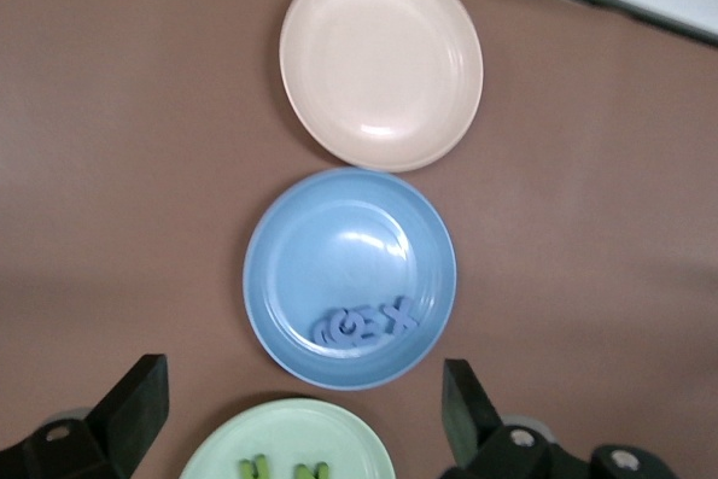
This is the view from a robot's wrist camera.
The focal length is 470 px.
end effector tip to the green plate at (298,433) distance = 11.7 in
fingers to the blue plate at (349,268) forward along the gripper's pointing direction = 10.7 in
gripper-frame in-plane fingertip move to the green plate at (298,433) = Left 0.9 in and down 6.6 in
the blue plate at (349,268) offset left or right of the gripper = Right 0.9 in
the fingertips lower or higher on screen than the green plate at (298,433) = Higher
